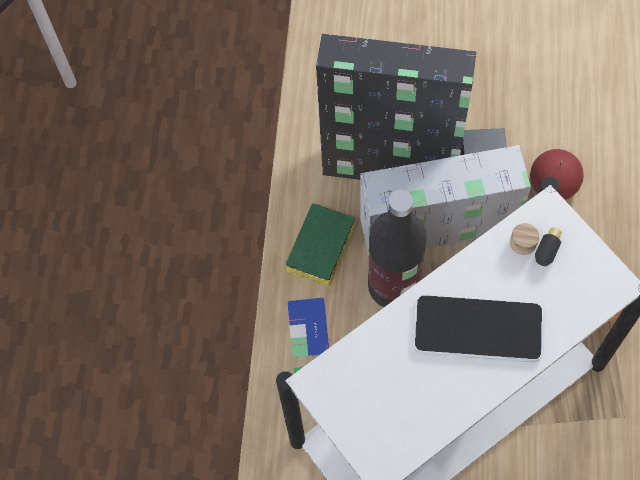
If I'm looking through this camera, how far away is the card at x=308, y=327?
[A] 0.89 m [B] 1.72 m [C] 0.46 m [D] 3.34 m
B
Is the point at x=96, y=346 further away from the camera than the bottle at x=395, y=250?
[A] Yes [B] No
A
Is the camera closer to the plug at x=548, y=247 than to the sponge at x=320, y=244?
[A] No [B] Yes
B
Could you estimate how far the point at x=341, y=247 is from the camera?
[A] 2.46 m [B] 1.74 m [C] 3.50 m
B
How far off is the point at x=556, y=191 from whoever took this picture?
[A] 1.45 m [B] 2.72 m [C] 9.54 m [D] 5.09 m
A
